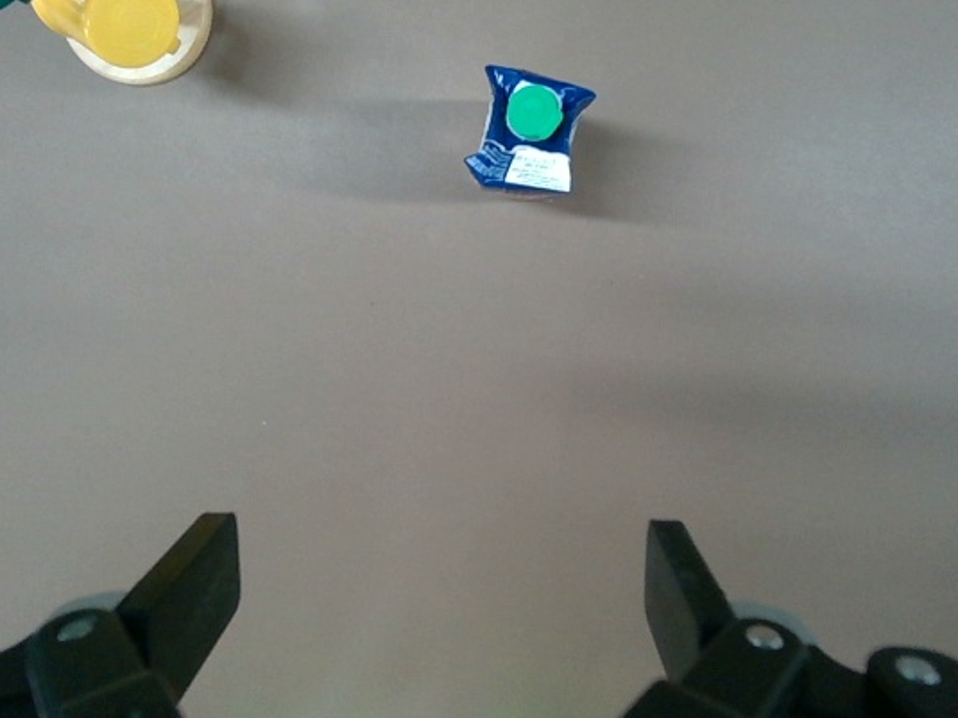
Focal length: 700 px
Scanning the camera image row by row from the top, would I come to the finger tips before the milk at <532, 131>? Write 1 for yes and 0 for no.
0
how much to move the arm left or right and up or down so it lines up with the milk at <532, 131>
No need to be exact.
right: 37mm, then up: 137mm
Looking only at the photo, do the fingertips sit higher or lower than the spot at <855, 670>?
higher
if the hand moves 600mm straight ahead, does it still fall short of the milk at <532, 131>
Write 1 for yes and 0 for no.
0
